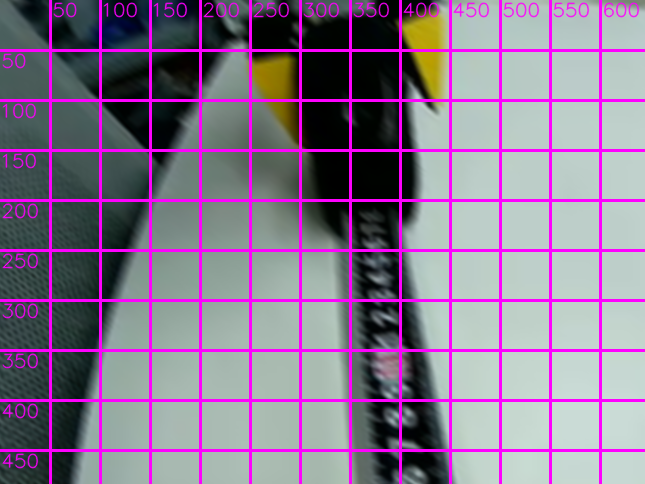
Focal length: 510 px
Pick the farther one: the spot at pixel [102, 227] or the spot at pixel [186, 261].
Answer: The spot at pixel [102, 227].
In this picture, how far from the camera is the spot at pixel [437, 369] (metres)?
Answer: 0.164 m.
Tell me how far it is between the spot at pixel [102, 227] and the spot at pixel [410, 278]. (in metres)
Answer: 0.203 m.
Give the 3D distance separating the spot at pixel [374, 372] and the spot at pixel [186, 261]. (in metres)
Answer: 0.124 m.
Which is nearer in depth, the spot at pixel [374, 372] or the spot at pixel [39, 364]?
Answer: The spot at pixel [374, 372].
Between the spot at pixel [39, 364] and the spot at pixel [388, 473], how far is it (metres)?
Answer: 0.182 m.
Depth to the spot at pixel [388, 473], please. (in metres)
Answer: 0.131 m.
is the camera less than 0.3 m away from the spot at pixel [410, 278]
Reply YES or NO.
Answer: YES.
